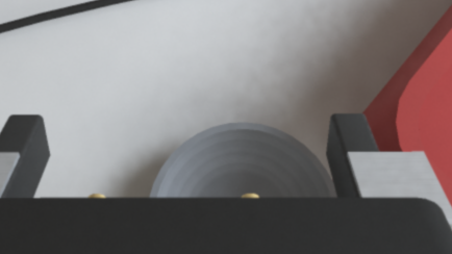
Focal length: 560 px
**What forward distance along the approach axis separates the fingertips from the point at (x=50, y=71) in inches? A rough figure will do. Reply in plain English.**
Around 3 inches to go.

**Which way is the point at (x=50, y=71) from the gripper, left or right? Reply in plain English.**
The point at (x=50, y=71)? left.

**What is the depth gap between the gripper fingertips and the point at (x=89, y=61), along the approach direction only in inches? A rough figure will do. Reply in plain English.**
Roughly 3 inches ahead of the tips.

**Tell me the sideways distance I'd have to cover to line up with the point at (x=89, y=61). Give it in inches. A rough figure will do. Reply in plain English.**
2 inches left, roughly.

